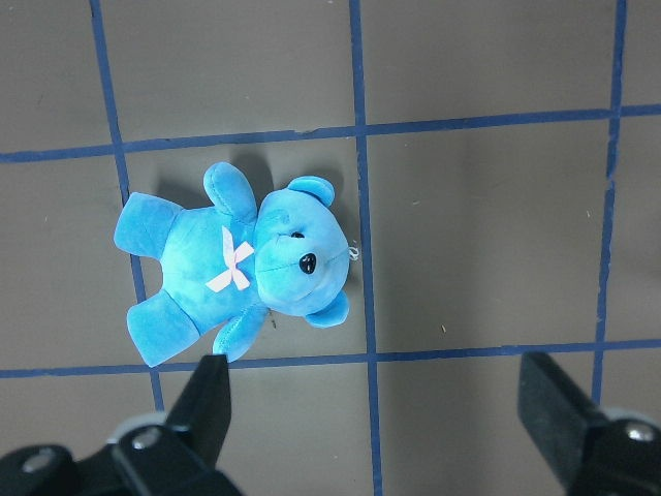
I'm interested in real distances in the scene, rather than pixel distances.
distance pixel (x=644, y=103) and pixel (x=148, y=397)
57.7 cm

Estimate the distance between the camera and pixel (x=187, y=88).
45.4 cm

Please tell me the depth of pixel (x=644, y=103) as seen from the camera.
44.9 cm

Could you check if pixel (x=179, y=66) is closer to the camera than 100 cm?
Yes

Please estimate how far pixel (x=187, y=88) lies from pixel (x=507, y=158).
31.3 cm

Depth of pixel (x=335, y=198) from the viewer?
46.7 cm

the depth at pixel (x=507, y=158)?
46.0 cm

How far away from the viewer does pixel (x=533, y=166) sit?
46.1 cm

